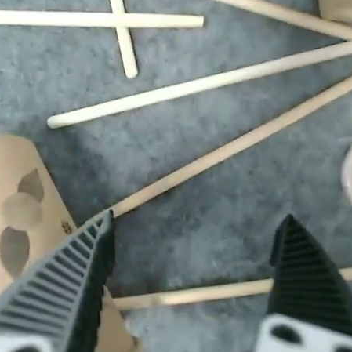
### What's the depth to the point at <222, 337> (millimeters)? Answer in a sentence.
From where the picture was taken, the point at <222, 337> is about 170 millimeters away.

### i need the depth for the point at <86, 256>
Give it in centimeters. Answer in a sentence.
The camera is separated from the point at <86, 256> by 10.3 centimeters.

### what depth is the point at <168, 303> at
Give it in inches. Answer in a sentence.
The point at <168, 303> is at a depth of 6.6 inches.

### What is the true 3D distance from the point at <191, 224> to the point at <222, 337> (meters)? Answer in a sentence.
distance from the point at <191, 224> to the point at <222, 337> is roughly 0.055 meters

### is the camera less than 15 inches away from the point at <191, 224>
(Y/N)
Y.

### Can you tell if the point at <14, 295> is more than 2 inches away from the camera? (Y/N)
Y.

